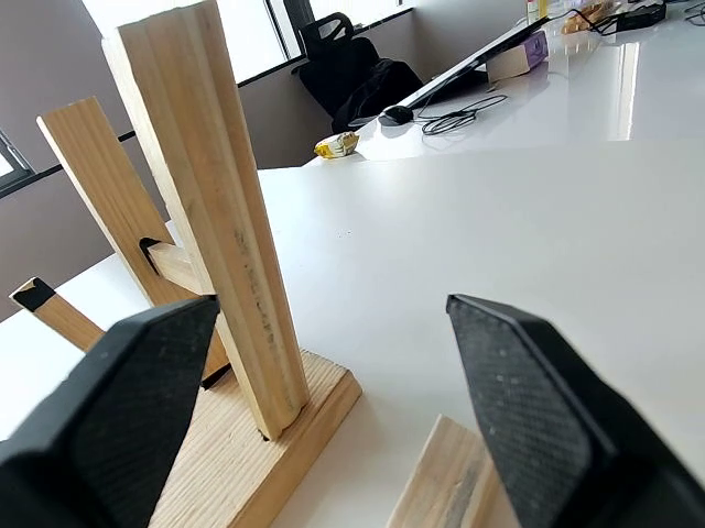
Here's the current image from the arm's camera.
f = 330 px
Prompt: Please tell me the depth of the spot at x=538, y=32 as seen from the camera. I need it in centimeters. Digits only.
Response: 76.5

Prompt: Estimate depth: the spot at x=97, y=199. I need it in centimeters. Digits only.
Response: 22.0

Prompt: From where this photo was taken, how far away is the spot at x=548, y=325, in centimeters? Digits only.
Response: 7.0

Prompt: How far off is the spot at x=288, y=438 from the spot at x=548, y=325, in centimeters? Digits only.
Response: 18.0

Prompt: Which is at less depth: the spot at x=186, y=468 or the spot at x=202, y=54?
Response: spot at x=202, y=54

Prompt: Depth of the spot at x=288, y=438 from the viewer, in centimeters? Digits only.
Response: 20.8

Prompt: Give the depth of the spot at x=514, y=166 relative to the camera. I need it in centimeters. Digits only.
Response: 43.0

